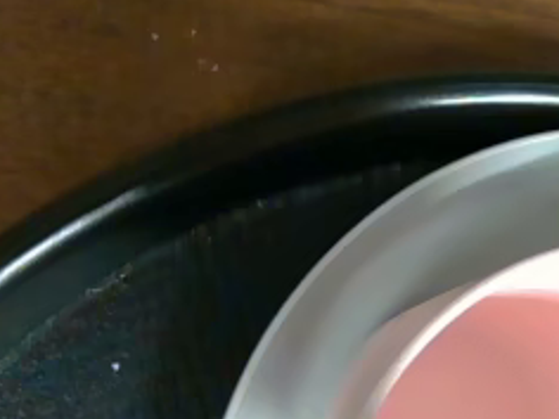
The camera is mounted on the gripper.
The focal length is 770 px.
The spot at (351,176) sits 7.0 inches from the camera.
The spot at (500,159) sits 6.5 inches from the camera.
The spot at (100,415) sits 6.7 inches from the camera.
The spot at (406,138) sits 6.7 inches from the camera.
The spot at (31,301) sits 6.5 inches from the camera.
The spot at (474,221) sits 6.8 inches from the camera.
